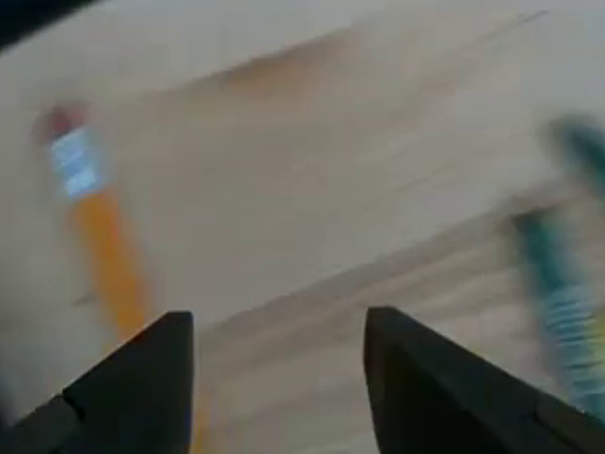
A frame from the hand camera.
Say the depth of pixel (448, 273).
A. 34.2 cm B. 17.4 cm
B.

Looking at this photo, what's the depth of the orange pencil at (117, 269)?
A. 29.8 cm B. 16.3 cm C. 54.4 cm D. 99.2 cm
B.

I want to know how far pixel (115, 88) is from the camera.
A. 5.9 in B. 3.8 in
A.

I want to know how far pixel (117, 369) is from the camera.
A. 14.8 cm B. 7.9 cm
B.

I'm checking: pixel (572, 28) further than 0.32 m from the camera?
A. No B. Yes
A.

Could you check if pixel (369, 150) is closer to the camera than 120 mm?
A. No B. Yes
A.

